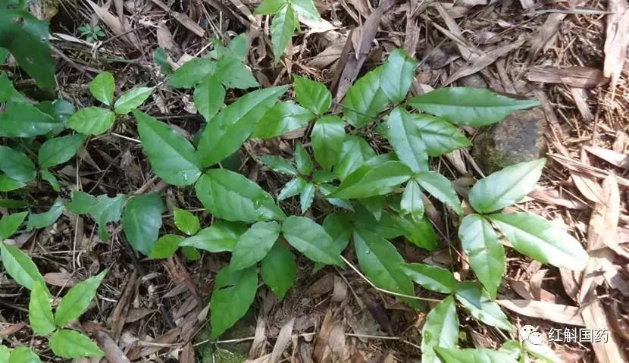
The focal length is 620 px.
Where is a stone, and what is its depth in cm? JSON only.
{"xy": [511, 140], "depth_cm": 47.6}
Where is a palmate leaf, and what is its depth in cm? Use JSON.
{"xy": [469, 105], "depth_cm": 43.5}
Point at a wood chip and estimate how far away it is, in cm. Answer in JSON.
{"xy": [545, 311], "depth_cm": 45.7}
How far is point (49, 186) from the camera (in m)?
0.520
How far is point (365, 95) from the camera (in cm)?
45.5
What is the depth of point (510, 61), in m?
0.496
